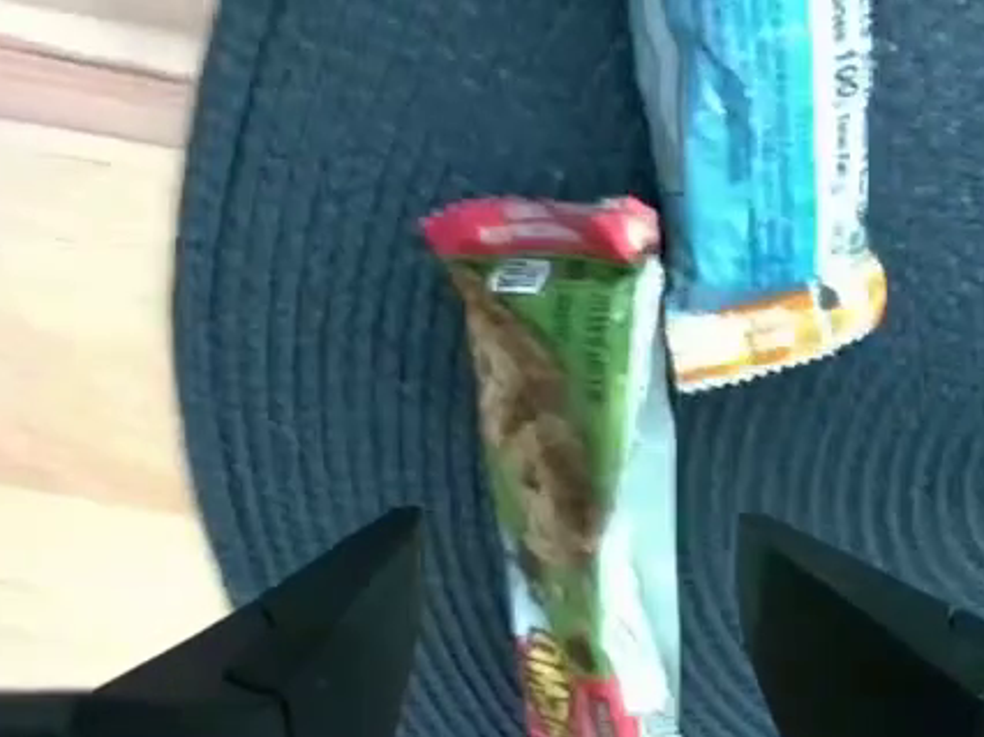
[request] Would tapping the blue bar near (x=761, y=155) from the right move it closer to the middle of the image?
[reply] Yes
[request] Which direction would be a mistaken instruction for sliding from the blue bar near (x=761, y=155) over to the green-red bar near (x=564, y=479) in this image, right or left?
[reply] Right
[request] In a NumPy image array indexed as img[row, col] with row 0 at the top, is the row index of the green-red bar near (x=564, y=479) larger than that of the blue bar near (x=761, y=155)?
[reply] Yes
